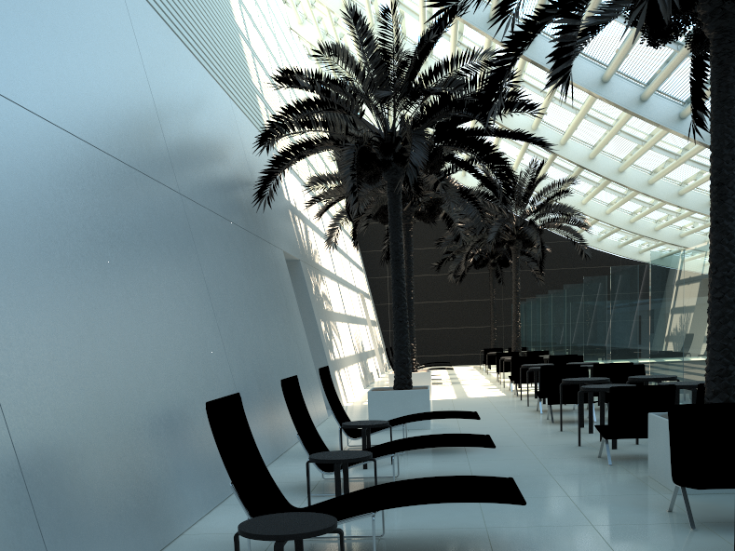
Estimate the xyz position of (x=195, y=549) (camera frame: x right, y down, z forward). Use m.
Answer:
(-1.29, 2.02, 5.80)

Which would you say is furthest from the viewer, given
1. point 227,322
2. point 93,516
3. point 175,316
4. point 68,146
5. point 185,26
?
point 185,26

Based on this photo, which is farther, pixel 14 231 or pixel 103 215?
pixel 103 215

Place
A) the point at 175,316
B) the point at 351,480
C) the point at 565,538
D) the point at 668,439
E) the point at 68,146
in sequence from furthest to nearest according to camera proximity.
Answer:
the point at 351,480
the point at 175,316
the point at 668,439
the point at 68,146
the point at 565,538

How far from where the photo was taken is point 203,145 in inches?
454

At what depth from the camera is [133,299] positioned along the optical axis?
22.8 ft

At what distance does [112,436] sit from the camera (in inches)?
222

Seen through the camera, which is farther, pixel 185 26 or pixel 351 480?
pixel 185 26

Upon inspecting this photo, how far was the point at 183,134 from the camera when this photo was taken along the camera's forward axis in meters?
10.6

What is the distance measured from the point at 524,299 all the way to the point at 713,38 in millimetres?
30372

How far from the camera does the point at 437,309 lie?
38.1 m

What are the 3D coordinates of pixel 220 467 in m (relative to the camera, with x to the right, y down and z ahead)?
(-1.46, 1.87, 7.83)

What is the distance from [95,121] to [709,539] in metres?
6.04

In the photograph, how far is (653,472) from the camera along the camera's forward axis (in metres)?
7.83

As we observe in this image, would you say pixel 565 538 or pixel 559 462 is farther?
pixel 559 462

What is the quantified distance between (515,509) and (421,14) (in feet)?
58.1

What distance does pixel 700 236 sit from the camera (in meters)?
30.9

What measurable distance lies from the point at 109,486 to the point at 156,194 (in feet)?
13.1

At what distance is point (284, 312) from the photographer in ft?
46.0

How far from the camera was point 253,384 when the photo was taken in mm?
10253

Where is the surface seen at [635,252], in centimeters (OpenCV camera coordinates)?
(1194, -96, 3705)

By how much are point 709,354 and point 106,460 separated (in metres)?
5.51

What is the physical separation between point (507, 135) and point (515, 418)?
4.66m
